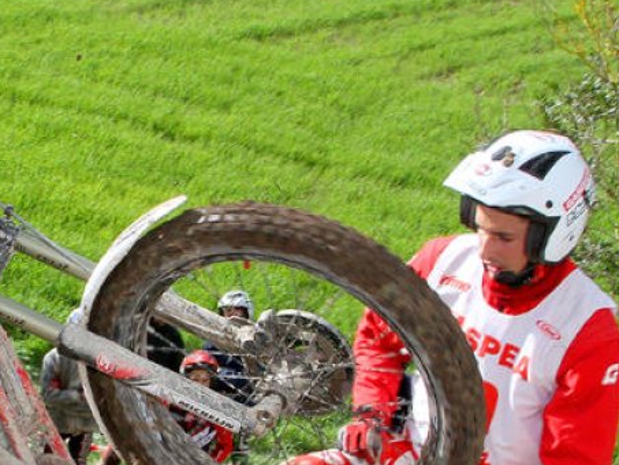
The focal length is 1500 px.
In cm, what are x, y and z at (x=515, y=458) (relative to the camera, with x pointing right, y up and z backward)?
(72, -79, -532)

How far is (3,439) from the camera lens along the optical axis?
459 cm

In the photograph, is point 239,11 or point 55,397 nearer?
point 55,397

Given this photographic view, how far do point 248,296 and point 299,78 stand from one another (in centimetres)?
982

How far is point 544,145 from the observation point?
503 centimetres

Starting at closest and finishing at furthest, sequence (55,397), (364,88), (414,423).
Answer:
(414,423) < (55,397) < (364,88)

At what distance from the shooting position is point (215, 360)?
5670mm

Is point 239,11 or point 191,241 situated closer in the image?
point 191,241

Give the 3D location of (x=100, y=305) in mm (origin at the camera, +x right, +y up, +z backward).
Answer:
(-619, -216, -4406)

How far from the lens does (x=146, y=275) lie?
4364 millimetres

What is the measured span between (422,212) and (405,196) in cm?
46

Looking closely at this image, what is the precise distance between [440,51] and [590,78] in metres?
11.6

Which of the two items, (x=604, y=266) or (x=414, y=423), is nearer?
(x=414, y=423)

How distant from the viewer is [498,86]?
17.5 metres

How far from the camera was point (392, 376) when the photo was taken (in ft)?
17.1

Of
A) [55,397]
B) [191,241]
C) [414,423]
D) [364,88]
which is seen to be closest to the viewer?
[191,241]

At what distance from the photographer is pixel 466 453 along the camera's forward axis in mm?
4394

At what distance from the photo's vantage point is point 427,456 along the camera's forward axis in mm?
4523

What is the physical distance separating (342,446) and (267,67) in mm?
12085

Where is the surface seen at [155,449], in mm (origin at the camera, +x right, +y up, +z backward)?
(-479, -675, -4624)

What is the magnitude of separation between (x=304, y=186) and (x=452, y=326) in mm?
9938

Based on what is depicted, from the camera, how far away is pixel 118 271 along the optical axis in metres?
4.39

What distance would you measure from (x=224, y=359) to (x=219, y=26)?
1248 centimetres
